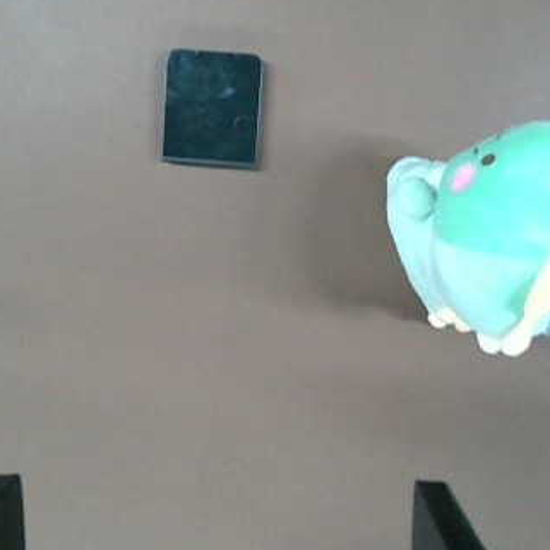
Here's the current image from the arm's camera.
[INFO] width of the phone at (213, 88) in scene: 2.9 inches
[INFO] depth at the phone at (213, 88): 19.8 inches
